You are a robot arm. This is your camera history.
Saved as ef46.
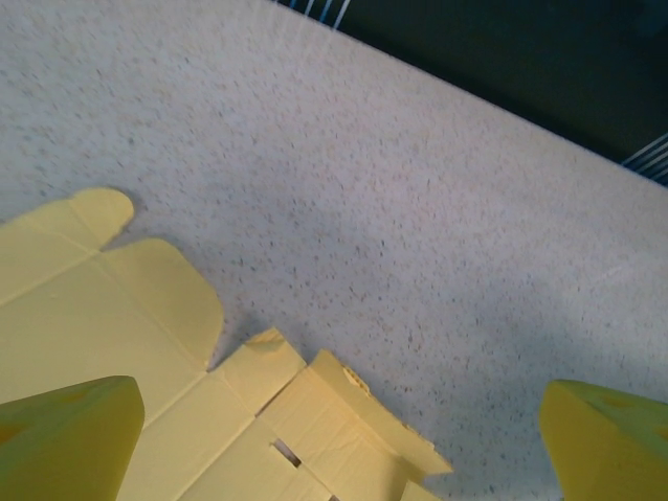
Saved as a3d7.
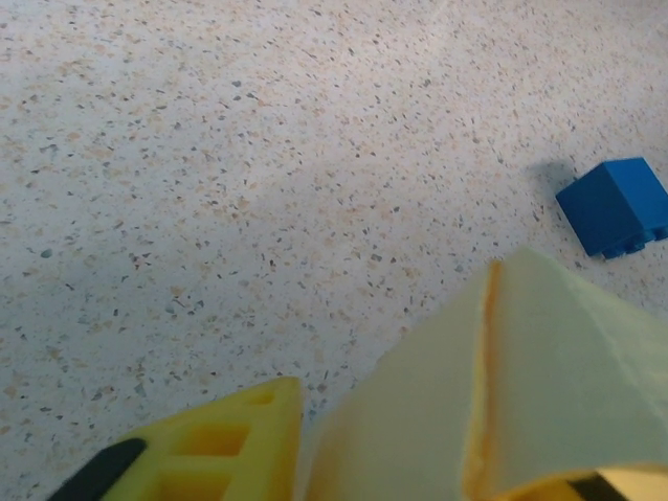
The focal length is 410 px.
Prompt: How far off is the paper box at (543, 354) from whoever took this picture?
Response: 6.1 cm

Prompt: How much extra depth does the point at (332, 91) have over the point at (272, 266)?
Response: 4.9 cm

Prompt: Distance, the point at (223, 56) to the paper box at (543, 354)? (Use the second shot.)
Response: 19.5 cm

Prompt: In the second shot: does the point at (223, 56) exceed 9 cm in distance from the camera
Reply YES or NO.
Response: YES

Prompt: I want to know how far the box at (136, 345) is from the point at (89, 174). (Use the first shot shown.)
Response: 12.4 cm

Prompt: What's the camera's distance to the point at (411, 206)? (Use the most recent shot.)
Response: 19.2 cm

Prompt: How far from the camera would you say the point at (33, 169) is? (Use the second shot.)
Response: 14.8 cm

